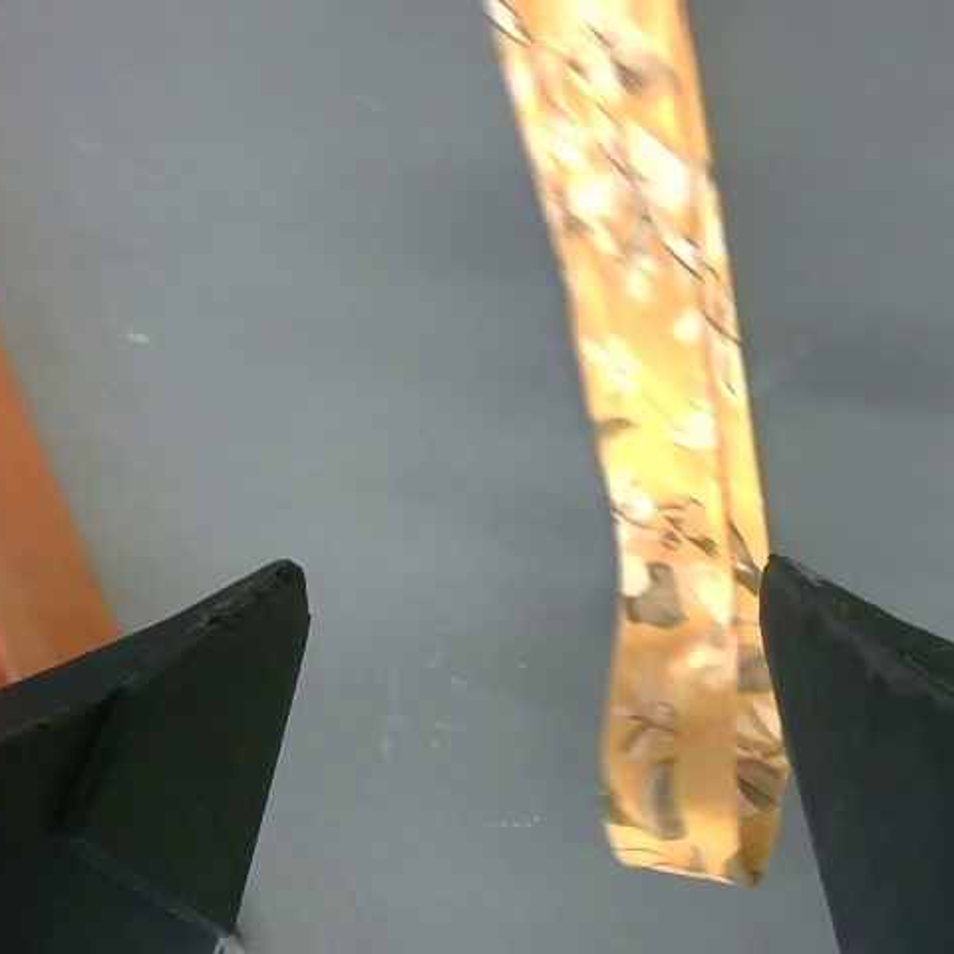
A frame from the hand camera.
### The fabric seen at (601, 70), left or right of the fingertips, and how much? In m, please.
right by 0.015

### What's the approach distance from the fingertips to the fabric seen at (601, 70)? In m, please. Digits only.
0.096

